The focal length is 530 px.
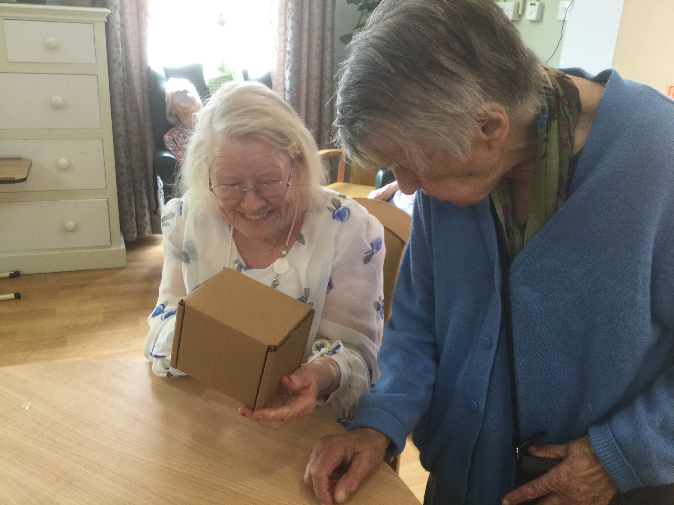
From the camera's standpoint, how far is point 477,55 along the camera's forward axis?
670 millimetres

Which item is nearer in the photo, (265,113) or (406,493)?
(406,493)

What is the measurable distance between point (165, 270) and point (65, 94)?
2.23 metres

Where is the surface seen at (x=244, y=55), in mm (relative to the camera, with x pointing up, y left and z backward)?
(1467, 688, -3975)

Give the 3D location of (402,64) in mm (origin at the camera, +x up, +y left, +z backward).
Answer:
(239, -84, -677)

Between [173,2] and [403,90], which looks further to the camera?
[173,2]

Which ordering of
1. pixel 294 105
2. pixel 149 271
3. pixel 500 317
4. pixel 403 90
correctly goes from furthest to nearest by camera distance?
pixel 294 105 > pixel 149 271 > pixel 500 317 > pixel 403 90

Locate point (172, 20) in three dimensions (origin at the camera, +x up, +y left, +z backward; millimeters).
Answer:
(1593, 1132, -3670)

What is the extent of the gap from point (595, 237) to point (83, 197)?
3079 millimetres

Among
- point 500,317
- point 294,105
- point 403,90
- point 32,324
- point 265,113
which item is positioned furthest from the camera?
point 294,105

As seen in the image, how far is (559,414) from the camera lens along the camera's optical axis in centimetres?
83

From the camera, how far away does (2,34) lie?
9.11ft

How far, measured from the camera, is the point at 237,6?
383cm

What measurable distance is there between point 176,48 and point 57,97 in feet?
3.47

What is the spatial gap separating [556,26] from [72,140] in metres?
2.82

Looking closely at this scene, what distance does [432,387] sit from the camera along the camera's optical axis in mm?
989

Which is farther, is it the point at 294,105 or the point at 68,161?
the point at 294,105

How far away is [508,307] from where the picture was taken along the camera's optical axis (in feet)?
2.74

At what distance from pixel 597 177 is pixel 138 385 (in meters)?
0.86

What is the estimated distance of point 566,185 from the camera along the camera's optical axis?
79 centimetres

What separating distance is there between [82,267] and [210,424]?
9.04 feet

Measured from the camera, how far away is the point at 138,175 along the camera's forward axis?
3.67m

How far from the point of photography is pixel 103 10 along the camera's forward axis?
9.36ft
